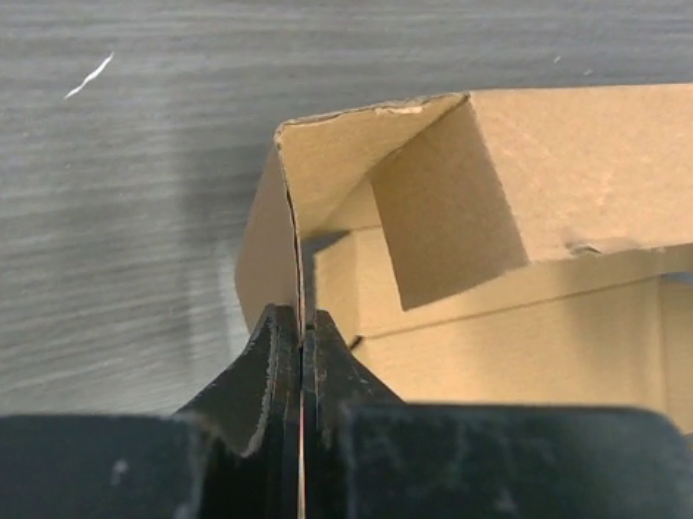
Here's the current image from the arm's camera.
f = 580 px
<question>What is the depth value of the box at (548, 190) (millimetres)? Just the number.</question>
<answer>152</answer>
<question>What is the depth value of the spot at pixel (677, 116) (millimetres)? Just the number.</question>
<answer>174</answer>
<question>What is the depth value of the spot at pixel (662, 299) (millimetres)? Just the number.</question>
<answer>306</answer>
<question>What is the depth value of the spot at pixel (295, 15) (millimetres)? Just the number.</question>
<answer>252</answer>
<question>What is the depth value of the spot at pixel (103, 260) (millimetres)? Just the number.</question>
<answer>213</answer>
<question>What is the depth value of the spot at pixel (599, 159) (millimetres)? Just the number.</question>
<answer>160</answer>
